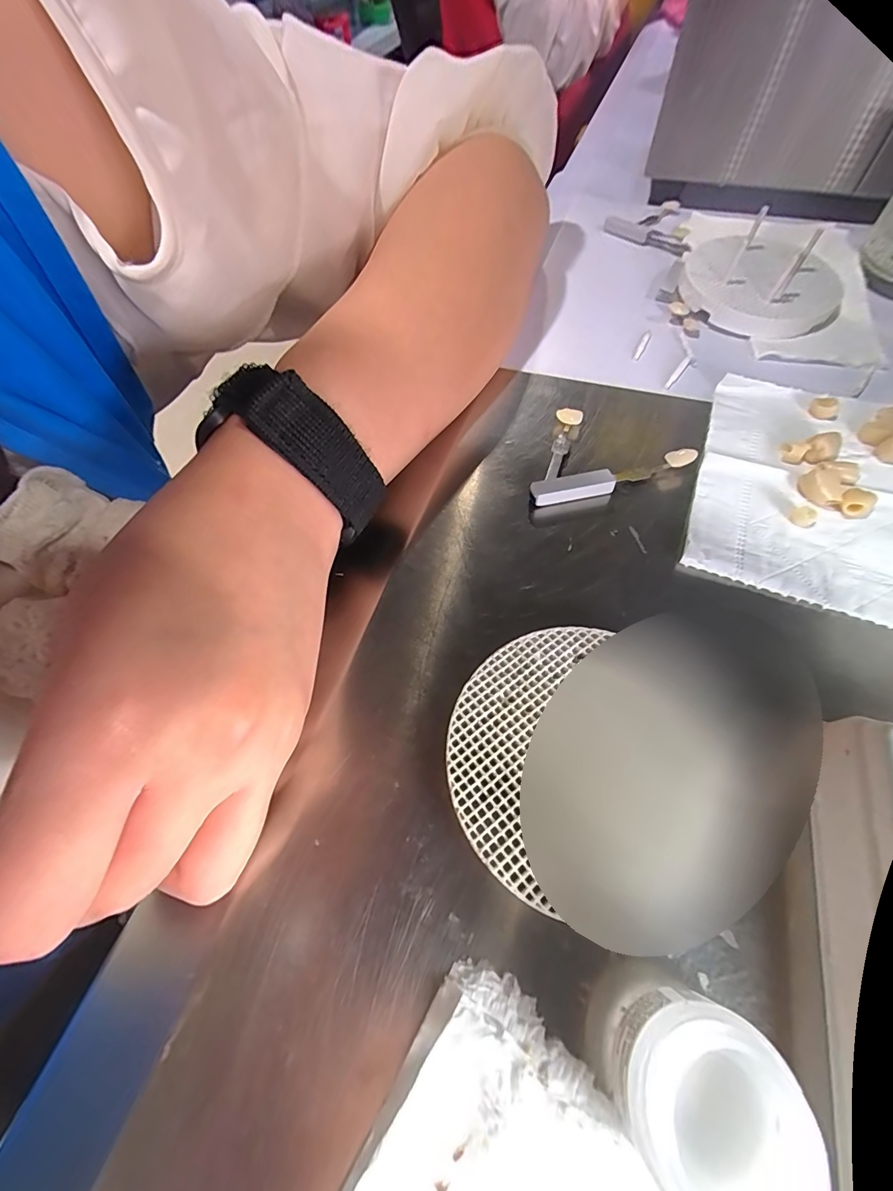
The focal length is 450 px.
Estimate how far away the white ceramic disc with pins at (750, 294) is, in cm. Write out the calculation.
Edge pixels: (681, 271), (841, 305)
Physical span ≈ 8.7 cm
Span in pixels = √((841 - 681)² + (305 - 271)²) = 164 px
Depth = focal length × physical span / span in pixels = 450 × 8.7 / 164 = 23.9 cm
